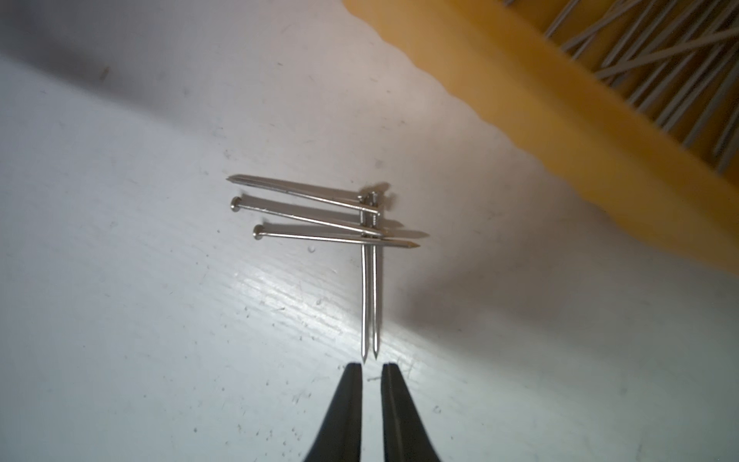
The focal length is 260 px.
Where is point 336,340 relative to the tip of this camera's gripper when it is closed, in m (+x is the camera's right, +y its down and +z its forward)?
(-0.017, -0.001, 0.029)

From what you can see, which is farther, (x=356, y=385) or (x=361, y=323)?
(x=361, y=323)

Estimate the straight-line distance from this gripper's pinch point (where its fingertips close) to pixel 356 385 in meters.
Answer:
0.016

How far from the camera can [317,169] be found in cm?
11.4

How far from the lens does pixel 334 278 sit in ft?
0.394

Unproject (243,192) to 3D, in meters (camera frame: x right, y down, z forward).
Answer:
(-0.058, -0.015, 0.119)

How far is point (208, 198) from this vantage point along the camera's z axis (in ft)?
0.398

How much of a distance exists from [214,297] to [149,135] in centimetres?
7.7

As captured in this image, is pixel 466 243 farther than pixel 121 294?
No

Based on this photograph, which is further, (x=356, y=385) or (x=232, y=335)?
(x=232, y=335)

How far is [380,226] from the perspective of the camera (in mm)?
114

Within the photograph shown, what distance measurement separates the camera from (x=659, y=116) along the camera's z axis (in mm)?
95

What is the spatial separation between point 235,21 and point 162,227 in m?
0.094

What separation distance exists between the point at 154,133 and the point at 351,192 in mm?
96

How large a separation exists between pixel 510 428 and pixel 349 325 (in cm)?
8.7

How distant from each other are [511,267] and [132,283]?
0.602ft

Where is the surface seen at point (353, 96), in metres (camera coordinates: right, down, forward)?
(-0.007, -0.051, 0.108)

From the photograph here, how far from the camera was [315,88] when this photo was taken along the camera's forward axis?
0.109 m

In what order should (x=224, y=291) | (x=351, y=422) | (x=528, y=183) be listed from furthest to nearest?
(x=224, y=291) > (x=528, y=183) > (x=351, y=422)

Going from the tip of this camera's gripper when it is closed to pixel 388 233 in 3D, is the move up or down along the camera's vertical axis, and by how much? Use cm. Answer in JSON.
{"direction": "up", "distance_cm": 4.8}

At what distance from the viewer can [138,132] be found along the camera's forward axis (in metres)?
0.121

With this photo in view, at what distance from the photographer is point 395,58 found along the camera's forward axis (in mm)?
104

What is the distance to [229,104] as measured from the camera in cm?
11.4

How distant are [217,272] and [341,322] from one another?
0.065m

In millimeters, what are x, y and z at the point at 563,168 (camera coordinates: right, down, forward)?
(75, -22, 101)

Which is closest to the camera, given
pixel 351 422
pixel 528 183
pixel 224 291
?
pixel 351 422

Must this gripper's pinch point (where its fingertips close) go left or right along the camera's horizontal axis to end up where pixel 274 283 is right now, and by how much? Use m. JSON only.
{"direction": "left", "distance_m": 0.047}
